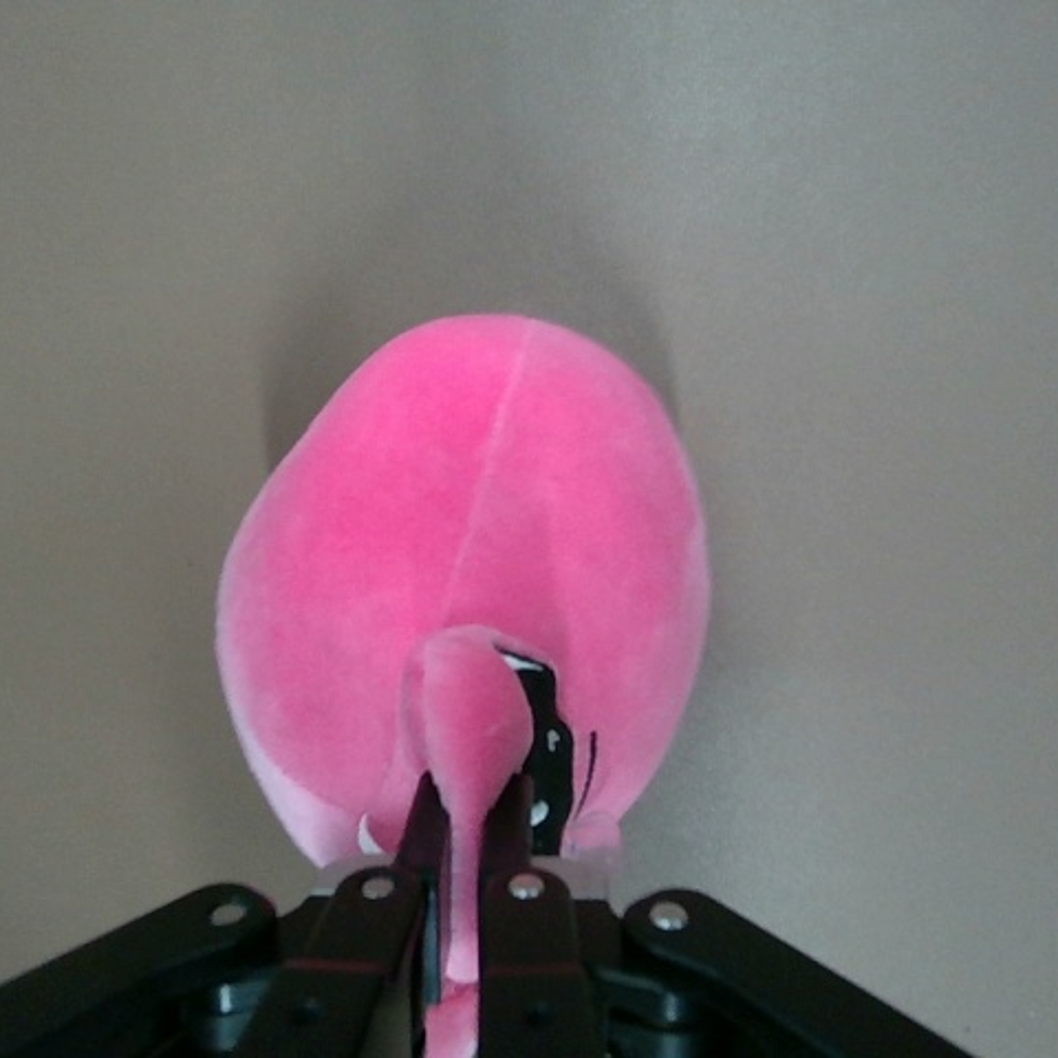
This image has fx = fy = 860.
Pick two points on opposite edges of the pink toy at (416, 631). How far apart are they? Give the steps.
Actual size ≈ 13.4 cm
Edge pixels: (249, 514), (642, 788)
Size in pixels = √((642 − 249)² + (788 − 514)²) = 479 px
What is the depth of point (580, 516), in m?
0.21
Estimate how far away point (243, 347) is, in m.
0.33
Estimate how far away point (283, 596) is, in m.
0.21
